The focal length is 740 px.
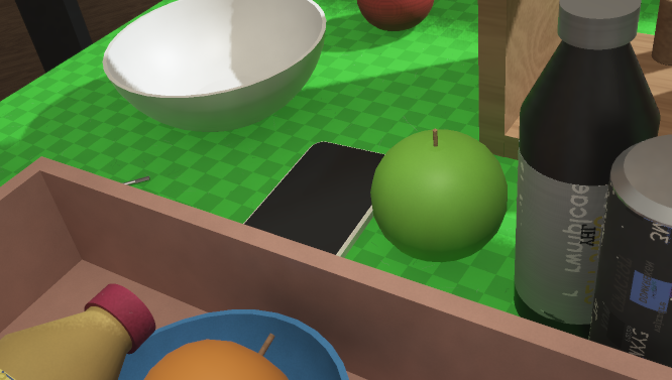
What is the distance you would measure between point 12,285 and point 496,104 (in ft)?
1.029

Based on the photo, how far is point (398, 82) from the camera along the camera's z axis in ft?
1.935

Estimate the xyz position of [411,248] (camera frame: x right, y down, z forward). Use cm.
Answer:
(4.1, 3.2, 40.5)

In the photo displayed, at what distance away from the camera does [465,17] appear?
65.9 centimetres

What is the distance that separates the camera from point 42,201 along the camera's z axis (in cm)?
43.0

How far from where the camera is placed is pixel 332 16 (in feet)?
2.278

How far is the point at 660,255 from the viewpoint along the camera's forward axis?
261 mm

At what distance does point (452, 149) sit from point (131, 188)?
17.3 centimetres

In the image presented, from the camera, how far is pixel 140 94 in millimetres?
506

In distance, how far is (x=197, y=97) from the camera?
1.623 ft

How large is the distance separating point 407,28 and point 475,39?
0.060m

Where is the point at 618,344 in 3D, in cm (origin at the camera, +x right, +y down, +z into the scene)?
(11.3, 6.2, 30.1)

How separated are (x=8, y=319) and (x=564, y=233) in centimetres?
31.3

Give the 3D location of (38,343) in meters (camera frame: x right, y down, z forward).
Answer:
(-0.115, 0.060, 0.288)

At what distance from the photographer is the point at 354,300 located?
335 millimetres

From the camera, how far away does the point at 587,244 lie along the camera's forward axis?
33.3 centimetres
